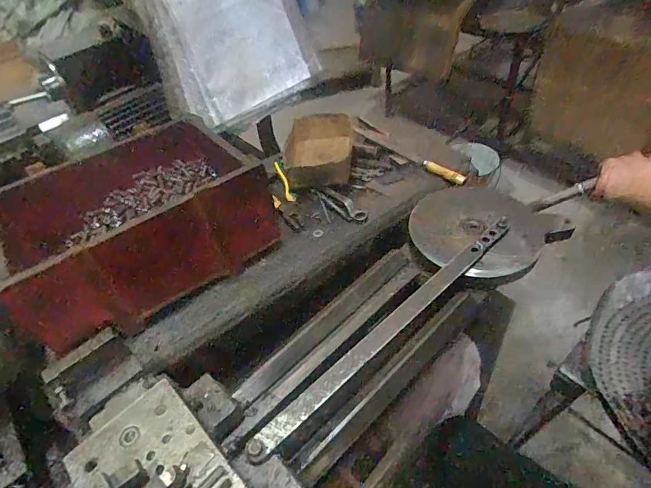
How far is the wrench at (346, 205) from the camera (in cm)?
72.0
